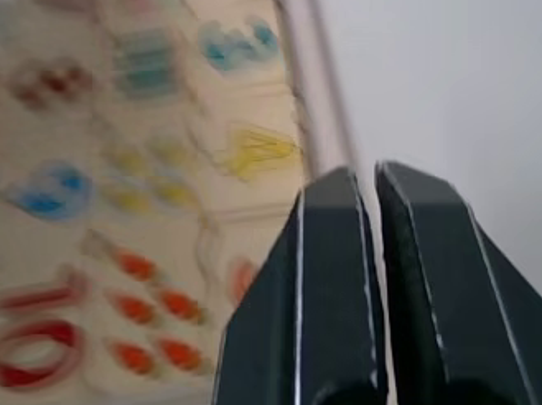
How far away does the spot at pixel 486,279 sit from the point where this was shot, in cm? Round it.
7cm

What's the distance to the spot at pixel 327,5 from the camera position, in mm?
189mm

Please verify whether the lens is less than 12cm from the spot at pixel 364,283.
yes

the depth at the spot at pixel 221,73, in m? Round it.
0.18m

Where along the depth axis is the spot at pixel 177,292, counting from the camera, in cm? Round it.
15cm

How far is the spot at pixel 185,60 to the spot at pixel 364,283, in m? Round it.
0.13m

